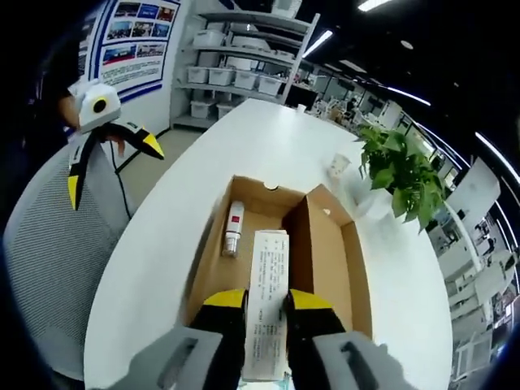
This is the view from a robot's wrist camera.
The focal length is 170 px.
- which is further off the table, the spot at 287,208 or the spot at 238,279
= spot at 287,208
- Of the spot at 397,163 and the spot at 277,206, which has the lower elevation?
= spot at 277,206
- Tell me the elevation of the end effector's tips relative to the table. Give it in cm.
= 16.7
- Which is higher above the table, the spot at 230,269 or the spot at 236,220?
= spot at 236,220
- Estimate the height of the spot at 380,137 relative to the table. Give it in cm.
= 24.5
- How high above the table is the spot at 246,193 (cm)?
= 5.3
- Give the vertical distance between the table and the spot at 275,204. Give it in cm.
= 4.3
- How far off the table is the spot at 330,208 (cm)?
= 7.0
